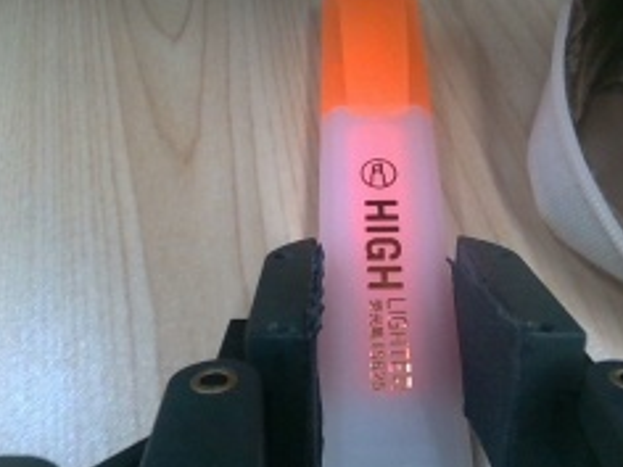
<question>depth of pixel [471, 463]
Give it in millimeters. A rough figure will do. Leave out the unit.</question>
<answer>79</answer>
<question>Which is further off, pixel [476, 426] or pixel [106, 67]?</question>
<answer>pixel [106, 67]</answer>
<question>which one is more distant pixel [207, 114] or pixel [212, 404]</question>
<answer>pixel [207, 114]</answer>
